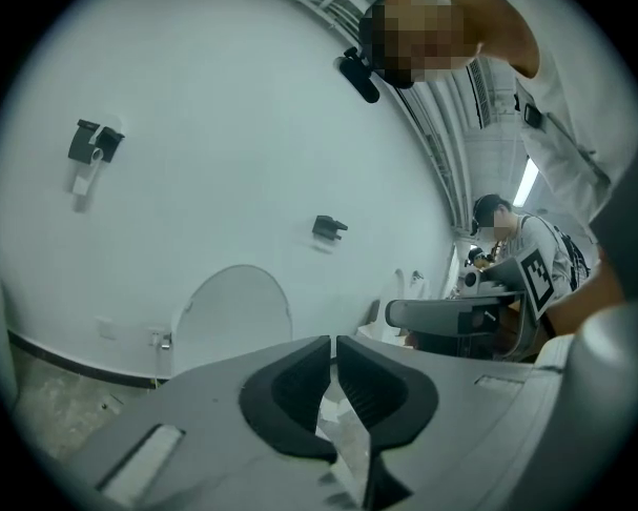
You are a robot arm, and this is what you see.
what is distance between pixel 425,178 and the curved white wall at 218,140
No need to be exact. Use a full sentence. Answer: The straight-line distance between pixel 425,178 and the curved white wall at 218,140 is 2181mm.
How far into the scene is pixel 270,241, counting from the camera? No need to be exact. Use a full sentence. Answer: The camera depth at pixel 270,241 is 720mm.
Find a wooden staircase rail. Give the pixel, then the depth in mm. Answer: I don't see a wooden staircase rail.
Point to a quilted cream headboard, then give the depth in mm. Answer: I'd need a view that shows the quilted cream headboard, and this one doesn't.
